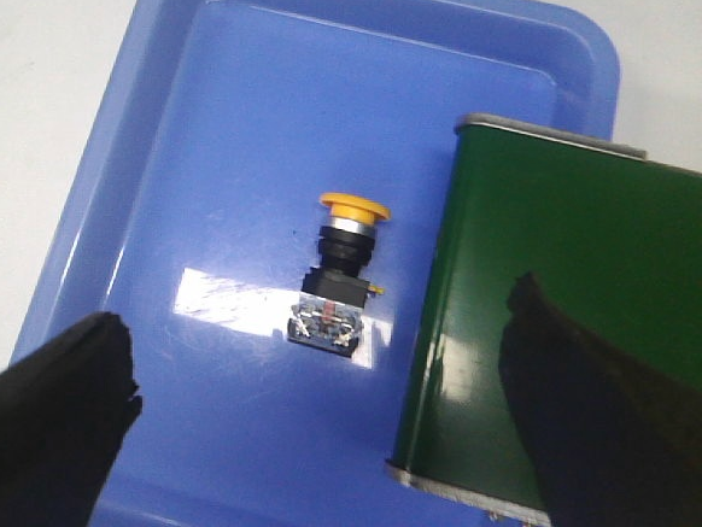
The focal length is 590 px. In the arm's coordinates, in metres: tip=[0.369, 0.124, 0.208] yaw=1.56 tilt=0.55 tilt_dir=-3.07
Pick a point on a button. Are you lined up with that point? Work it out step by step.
Button: pixel (341, 273)
Where the gripper would land: (322, 350)
Error right in the image ~ 0.009 m
Error up in the image ~ 0.037 m
Image right, in the arm's axes = (cos(yaw), sin(yaw)) = (cos(1.56), sin(1.56)) = (0.011, 1.000)
Image up, in the arm's axes = (-sin(yaw), cos(yaw)) = (-1.000, 0.011)
Move = error right * image right + error up * image up = 0.009 * (0.011, 1.000) + 0.037 * (-1.000, 0.011) = (-0.037, 0.009) m
New position = tip + move = (0.369, 0.124) + (-0.037, 0.009) = (0.332, 0.133) m
Distance to move = sqrt((-0.037)**2 + 0.009**2) = 0.038 m
Lined up (within 0.02 m)? 0.038 >= 0.02, so no
